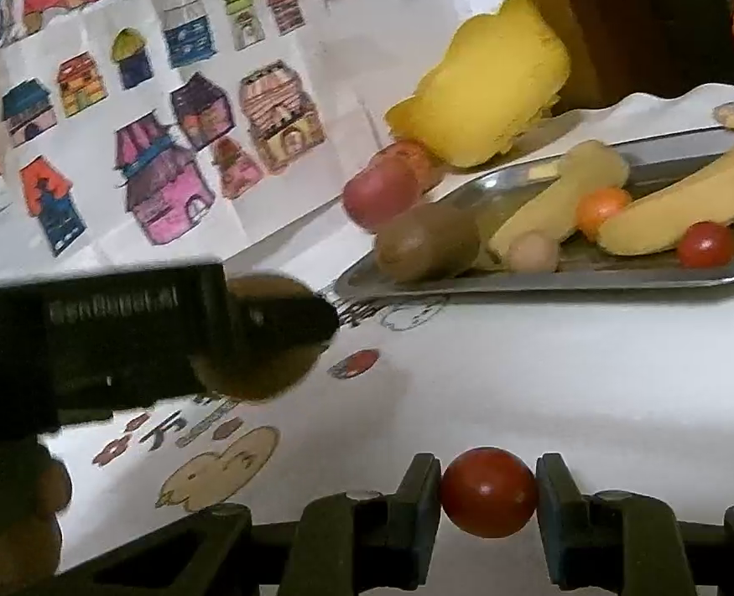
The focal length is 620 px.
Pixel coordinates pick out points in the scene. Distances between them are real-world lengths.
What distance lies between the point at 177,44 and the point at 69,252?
209 millimetres

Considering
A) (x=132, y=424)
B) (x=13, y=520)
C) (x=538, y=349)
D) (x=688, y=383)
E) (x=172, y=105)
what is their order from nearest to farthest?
(x=13, y=520), (x=688, y=383), (x=538, y=349), (x=132, y=424), (x=172, y=105)

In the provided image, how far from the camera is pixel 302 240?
0.611 meters

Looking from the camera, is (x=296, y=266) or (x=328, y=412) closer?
(x=328, y=412)

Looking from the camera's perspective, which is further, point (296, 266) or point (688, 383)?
point (296, 266)

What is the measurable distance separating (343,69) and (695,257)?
19.34 inches

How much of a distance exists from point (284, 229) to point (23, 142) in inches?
10.42

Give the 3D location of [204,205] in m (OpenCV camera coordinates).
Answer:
(-0.149, -0.083, 0.552)

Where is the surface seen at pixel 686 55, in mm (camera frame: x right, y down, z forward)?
(447, -361, 776)

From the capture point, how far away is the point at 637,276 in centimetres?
25.1

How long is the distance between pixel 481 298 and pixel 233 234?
302mm

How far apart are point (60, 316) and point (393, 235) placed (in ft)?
0.804

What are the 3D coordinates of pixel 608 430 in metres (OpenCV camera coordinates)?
(0.081, 0.045, 0.198)

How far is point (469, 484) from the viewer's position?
0.395 feet

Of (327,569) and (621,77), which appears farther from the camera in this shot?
(621,77)

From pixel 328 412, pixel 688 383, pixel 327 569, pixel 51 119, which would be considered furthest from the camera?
pixel 51 119

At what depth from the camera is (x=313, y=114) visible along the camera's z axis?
0.620 meters

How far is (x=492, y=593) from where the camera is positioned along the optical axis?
0.160m

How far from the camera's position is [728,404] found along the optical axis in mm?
179

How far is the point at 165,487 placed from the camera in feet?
1.000

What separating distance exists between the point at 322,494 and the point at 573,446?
102 mm

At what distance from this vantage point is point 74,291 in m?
0.142

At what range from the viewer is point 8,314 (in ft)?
0.445
